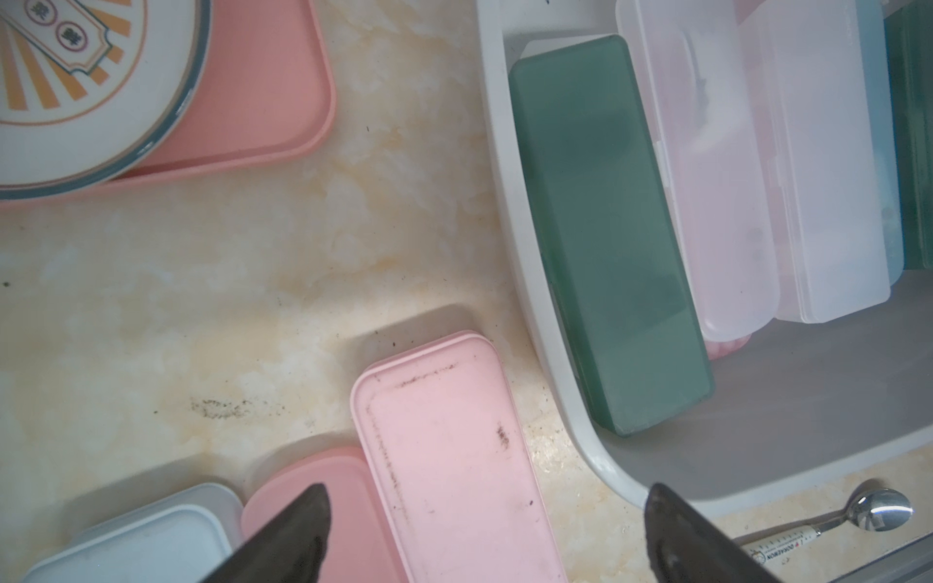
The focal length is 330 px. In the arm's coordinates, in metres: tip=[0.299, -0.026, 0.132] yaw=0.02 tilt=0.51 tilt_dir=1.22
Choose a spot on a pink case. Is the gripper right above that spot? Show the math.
Pink case: at (432, 407)
Going straight down, the gripper lands at: (444, 400)
Gap right in the picture ~ -0.007 m
Gap up in the picture ~ -0.004 m
Picture right, in the arm's axes = (cos(yaw), sin(yaw)) = (cos(0.02), sin(0.02)) = (1.000, 0.020)
Picture up, in the arm's axes = (-sin(yaw), cos(yaw)) = (-0.020, 1.000)
Move = gap right * picture right + gap up * picture up = -0.007 * (1.000, 0.020) + (-0.004) * (-0.020, 1.000) = (-0.007, -0.004) m
New position = tip + move = (0.299, -0.026) + (-0.007, -0.004) = (0.292, -0.030) m
Distance to move = sqrt((-0.007)**2 + (-0.004)**2) = 0.008 m
Lined up (within 0.02 m)? 0.008 < 0.02, so yes
